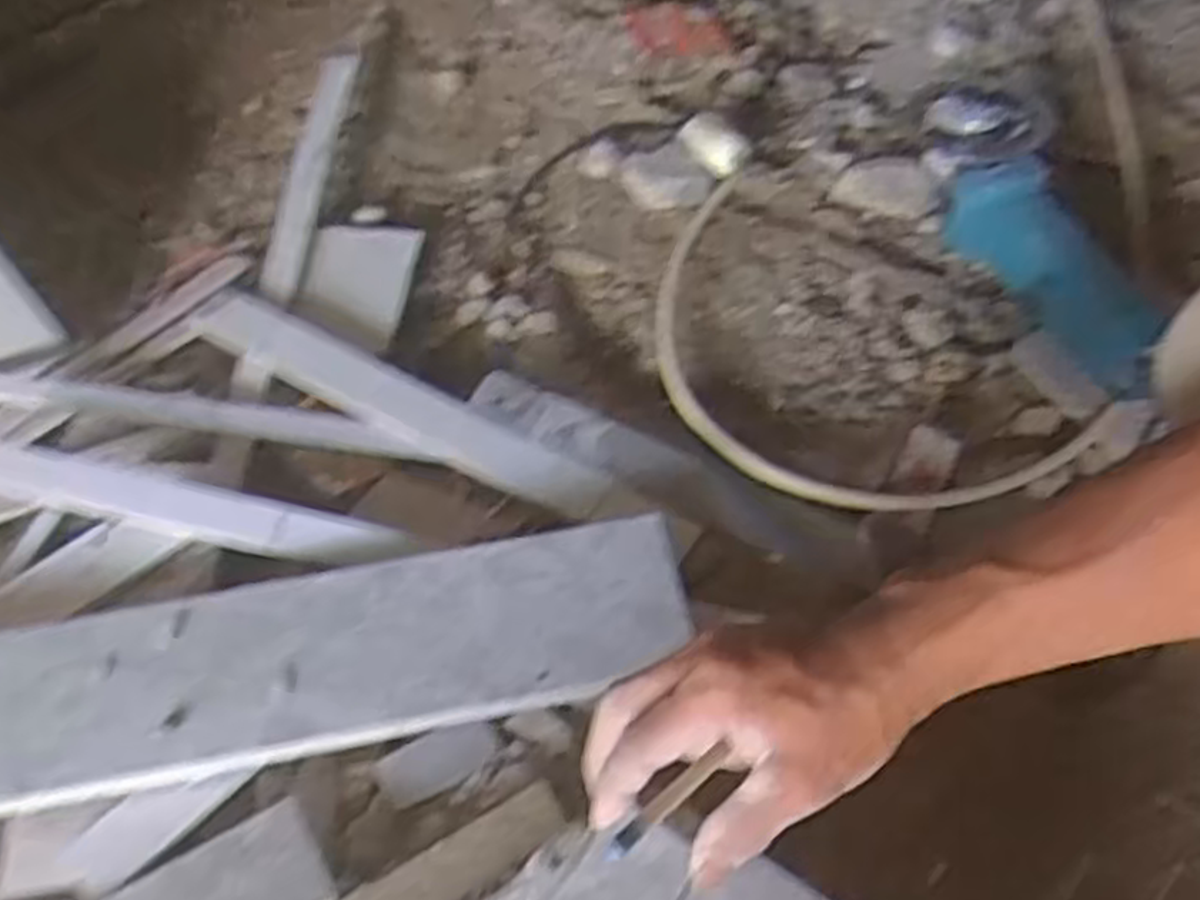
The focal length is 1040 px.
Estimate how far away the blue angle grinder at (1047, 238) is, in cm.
74.2
